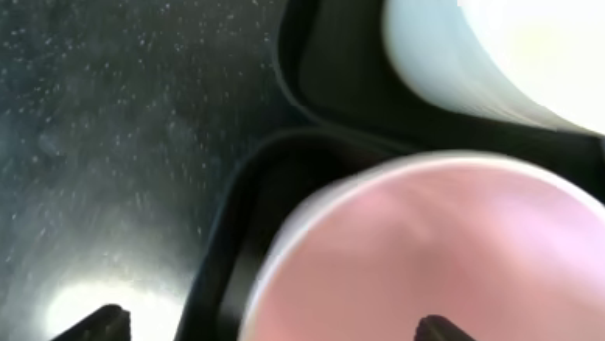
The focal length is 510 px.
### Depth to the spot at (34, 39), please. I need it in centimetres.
The range from the camera to the spot at (34, 39) is 16.0 cm.

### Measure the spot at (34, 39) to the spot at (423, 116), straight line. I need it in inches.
The segment joining the spot at (34, 39) and the spot at (423, 116) has a length of 5.2 in.

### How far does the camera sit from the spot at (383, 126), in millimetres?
The distance between the lens and the spot at (383, 126) is 170 mm.

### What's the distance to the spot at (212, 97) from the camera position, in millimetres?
Relative to the camera, the spot at (212, 97) sits at a depth of 167 mm.

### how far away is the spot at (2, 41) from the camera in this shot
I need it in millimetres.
The range from the camera to the spot at (2, 41) is 159 mm.

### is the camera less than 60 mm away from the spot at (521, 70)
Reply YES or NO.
NO

